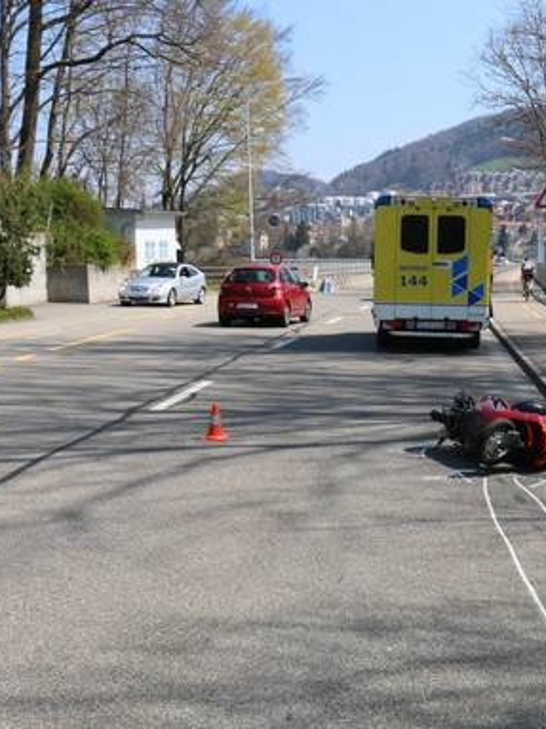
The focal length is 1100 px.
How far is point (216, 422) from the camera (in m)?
10.453
